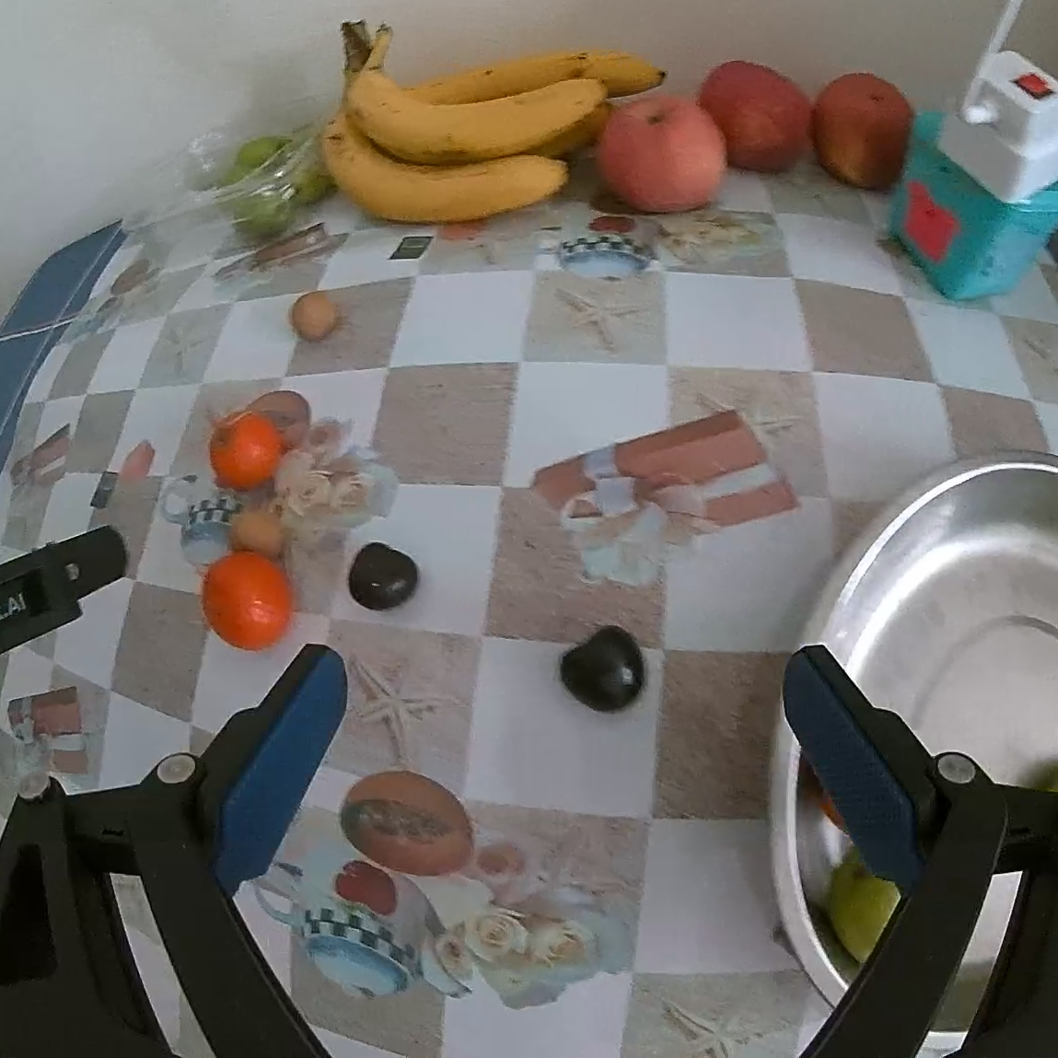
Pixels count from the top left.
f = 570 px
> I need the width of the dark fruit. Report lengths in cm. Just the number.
2.8
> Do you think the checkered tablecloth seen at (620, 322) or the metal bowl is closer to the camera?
metal bowl
